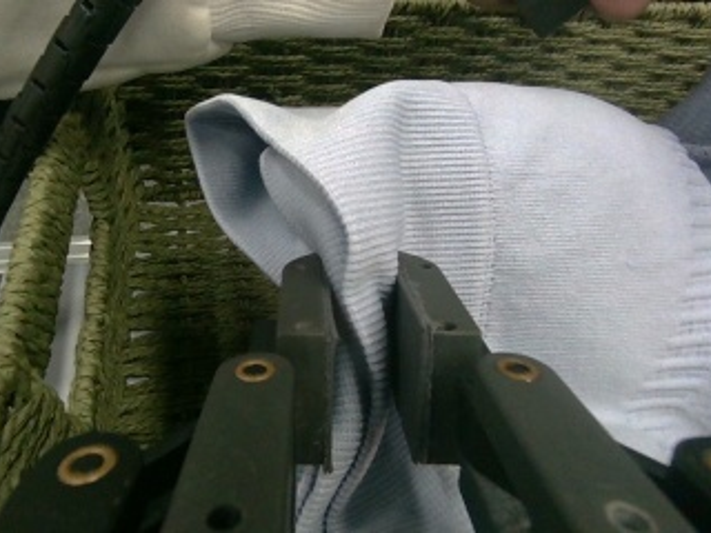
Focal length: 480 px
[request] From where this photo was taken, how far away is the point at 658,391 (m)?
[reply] approx. 0.151 m
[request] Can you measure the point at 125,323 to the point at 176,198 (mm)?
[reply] approx. 93 mm
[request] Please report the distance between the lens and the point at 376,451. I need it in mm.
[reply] approx. 98 mm
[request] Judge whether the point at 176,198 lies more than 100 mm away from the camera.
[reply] yes
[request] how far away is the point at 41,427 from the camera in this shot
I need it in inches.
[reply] approx. 4.0 in
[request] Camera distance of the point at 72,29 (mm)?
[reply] approx. 113 mm
